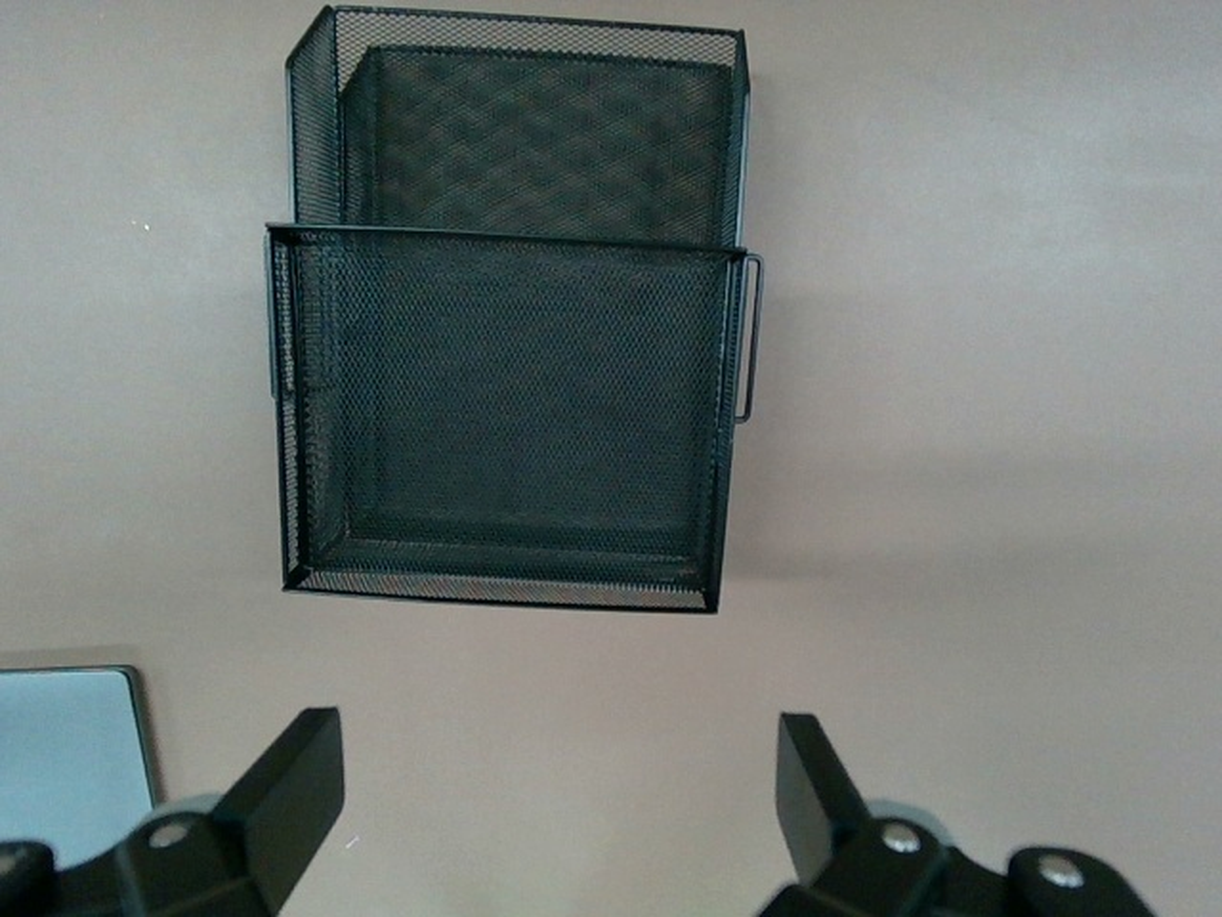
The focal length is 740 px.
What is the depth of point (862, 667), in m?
0.578
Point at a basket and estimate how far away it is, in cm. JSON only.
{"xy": [566, 300], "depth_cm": 51.1}
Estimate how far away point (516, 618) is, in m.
0.574
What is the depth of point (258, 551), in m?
0.566
